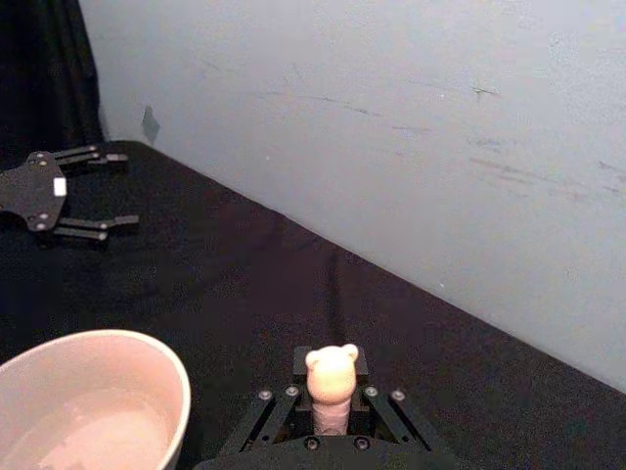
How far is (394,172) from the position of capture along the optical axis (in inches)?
16.67

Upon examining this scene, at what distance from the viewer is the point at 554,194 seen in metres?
0.326

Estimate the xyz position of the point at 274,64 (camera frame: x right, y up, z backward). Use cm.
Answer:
(-4.5, 21.6, -48.4)

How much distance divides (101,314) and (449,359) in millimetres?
340

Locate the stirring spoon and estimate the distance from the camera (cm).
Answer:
[331, 378], 13.0 cm

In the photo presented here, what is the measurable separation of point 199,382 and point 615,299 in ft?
1.176

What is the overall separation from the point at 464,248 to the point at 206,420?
0.292 metres

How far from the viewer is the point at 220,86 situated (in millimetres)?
571

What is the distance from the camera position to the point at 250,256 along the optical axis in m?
0.479

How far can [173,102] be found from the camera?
67.2 centimetres

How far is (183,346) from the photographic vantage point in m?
0.354

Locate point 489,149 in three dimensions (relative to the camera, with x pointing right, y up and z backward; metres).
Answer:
(0.163, 0.078, -0.348)

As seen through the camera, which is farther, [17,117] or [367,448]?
[17,117]

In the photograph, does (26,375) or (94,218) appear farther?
(94,218)

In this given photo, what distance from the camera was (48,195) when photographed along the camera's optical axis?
0.307 metres

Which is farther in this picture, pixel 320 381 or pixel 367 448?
pixel 320 381

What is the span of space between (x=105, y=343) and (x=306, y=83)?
351mm

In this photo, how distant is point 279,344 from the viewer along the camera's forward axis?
14.27 inches
